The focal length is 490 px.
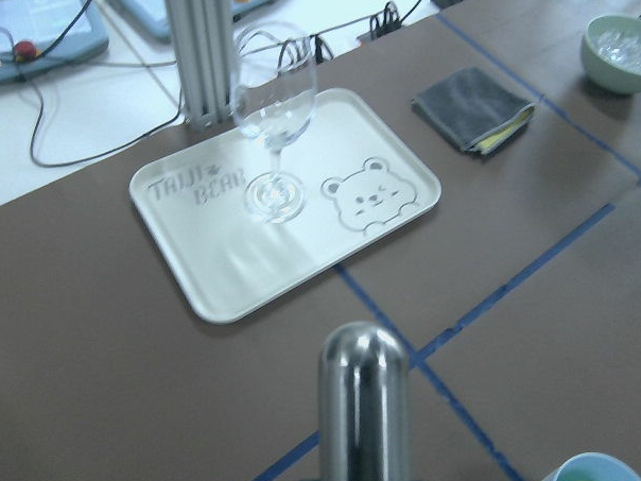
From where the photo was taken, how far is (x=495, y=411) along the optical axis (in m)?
0.46

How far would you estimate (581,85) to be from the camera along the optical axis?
751mm

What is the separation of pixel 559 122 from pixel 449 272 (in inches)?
12.70

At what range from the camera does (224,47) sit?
1.838 ft

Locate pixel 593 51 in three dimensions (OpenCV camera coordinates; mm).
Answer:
(395, -273, 707)

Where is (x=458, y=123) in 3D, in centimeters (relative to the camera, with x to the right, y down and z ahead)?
(18.7, -15.8, 66.5)

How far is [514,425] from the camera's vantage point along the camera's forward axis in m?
0.45

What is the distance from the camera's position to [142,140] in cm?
63.6

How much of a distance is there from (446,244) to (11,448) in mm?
469

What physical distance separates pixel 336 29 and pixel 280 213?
22.11 inches

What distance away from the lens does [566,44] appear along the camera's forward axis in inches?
31.97

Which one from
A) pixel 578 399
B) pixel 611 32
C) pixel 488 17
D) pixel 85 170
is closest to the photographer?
pixel 578 399

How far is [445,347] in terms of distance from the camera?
495mm

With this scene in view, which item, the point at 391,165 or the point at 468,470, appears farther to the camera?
the point at 391,165

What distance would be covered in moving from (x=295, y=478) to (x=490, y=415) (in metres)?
0.19

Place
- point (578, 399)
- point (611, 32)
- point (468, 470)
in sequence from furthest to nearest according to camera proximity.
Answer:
point (611, 32) > point (578, 399) > point (468, 470)

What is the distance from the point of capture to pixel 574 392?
47.3cm

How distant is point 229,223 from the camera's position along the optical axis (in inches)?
22.34

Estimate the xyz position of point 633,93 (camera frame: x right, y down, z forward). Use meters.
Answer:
(0.477, -0.224, 0.745)

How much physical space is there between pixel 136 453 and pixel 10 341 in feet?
0.57

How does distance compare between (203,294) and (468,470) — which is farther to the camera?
(203,294)

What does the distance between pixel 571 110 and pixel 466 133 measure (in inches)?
7.49
